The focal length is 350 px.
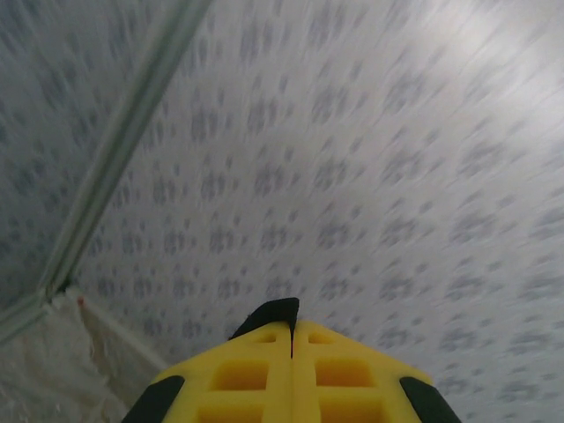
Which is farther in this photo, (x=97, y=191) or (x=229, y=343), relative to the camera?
(x=97, y=191)

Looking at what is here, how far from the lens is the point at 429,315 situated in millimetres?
481

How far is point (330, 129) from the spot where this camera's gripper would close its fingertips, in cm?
36.2

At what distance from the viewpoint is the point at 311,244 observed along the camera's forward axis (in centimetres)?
49.0

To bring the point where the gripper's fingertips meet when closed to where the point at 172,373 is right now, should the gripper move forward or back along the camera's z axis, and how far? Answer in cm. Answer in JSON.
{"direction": "back", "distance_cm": 2.9}

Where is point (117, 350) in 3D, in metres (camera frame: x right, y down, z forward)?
(-0.301, 0.247, 0.612)

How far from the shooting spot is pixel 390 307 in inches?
19.40

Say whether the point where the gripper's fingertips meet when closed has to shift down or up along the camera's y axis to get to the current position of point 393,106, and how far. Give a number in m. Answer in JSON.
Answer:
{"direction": "up", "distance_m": 0.156}

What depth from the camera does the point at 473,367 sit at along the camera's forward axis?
0.49 m

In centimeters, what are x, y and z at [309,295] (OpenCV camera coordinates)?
(3.5, 12.6, 52.3)

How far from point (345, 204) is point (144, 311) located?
0.43m

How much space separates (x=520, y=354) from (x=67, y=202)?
2.232 ft

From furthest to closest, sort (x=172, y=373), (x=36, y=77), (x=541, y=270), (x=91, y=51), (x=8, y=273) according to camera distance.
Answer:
(x=8, y=273) > (x=541, y=270) > (x=91, y=51) > (x=36, y=77) > (x=172, y=373)

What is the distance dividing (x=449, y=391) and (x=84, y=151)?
0.63m

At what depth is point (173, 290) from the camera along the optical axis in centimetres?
59.6

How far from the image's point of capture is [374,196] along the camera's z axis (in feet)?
1.44

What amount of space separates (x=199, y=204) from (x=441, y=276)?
0.35 meters

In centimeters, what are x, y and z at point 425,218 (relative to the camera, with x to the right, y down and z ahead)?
(17.4, 0.9, 43.3)

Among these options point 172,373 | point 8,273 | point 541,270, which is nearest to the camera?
point 172,373

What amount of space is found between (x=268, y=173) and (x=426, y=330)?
0.32m

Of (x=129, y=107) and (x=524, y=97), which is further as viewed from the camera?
(x=129, y=107)

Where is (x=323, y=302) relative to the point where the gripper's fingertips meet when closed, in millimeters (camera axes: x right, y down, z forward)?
(55, 101, 428)

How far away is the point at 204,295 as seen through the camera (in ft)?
1.91

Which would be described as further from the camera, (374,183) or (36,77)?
(374,183)

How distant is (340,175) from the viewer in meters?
0.44

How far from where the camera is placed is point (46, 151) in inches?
15.54

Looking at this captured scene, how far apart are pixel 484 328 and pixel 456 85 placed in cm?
32.2
